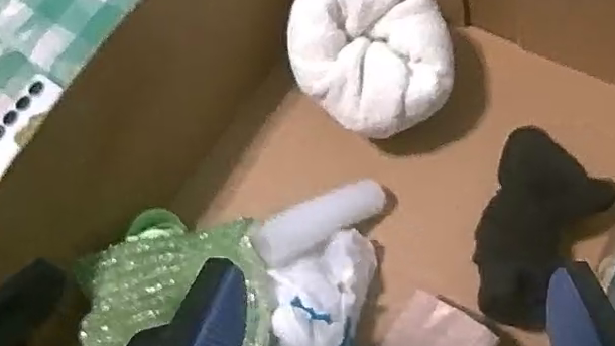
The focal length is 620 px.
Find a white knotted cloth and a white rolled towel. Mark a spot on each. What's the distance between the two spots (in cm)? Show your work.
White knotted cloth: at (317, 314), depth ≈ 25.6 cm
White rolled towel: at (372, 62), depth ≈ 29.5 cm
Offset in the image plane ≈ 11.3 cm
Depth offset = 29.5 − 25.6 = 3.9 cm
Distance = √(offset in the image plane² + depth offset²) = √(11.3² + 3.9²) = 12.0 cm
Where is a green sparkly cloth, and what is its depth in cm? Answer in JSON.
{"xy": [150, 273], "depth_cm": 27.2}
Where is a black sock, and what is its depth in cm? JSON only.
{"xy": [528, 228], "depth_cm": 25.7}
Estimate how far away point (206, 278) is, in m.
0.106
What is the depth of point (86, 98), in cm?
25.5
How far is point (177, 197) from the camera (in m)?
0.334
